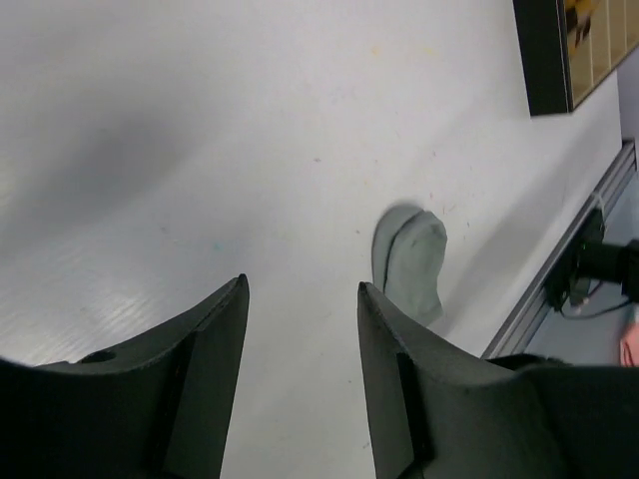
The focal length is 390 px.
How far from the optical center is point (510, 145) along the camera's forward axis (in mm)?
473

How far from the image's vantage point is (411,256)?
1.266 feet

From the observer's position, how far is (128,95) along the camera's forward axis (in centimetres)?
21.8

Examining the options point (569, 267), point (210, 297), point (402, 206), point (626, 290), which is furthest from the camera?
point (569, 267)

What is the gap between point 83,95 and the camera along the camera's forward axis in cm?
20.6

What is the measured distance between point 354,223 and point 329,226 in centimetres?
2.7

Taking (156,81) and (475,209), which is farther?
(475,209)

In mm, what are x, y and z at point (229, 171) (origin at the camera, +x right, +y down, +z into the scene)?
(-60, -48, 262)

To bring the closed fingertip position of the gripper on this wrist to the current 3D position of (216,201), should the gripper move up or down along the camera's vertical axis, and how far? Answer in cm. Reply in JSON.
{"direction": "up", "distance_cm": 4.5}

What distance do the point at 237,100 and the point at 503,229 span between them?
38.3 cm

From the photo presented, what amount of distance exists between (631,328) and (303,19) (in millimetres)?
1048

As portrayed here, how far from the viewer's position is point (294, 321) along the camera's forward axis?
31.5cm

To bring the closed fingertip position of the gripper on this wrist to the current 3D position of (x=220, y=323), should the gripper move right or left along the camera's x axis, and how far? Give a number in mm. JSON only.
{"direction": "left", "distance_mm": 21}

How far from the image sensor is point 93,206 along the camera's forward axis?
0.711 ft

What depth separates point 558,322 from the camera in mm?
651

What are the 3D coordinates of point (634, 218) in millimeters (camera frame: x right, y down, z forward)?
(674, -51, 823)

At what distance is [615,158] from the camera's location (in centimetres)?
71.2

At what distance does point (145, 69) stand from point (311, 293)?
196mm

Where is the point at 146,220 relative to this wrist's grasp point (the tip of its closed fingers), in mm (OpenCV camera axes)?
(-98, -31, 86)

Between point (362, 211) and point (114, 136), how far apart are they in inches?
7.86

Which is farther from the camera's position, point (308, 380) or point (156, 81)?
point (308, 380)

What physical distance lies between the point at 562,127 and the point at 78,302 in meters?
0.621

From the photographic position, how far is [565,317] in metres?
0.667

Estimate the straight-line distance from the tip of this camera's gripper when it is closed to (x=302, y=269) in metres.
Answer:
0.162

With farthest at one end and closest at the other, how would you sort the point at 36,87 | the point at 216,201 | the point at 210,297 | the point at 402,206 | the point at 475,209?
the point at 475,209 > the point at 402,206 > the point at 216,201 > the point at 36,87 > the point at 210,297

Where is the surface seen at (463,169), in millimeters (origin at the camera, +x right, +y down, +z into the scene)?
(158, -79, 422)

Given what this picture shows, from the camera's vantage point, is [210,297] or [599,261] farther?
[599,261]
